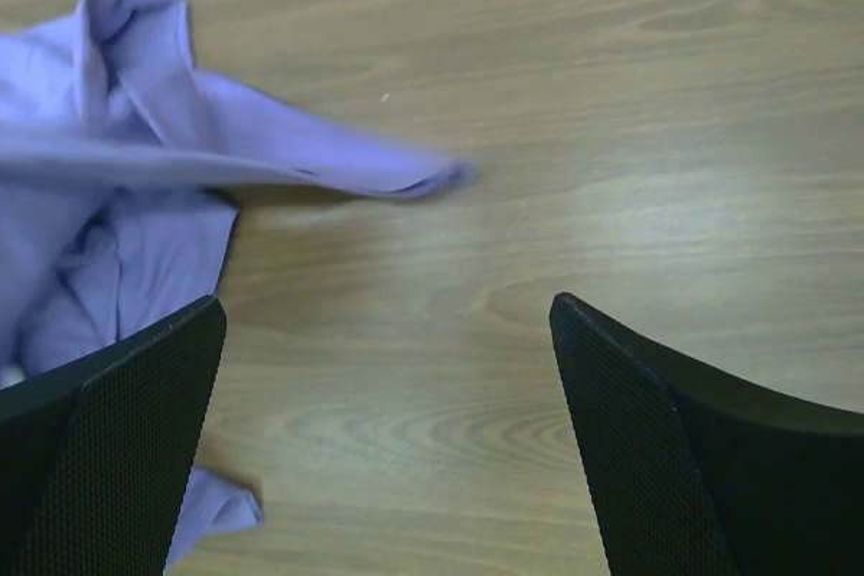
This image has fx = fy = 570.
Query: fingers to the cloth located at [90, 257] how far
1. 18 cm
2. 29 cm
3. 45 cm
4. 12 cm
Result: 2
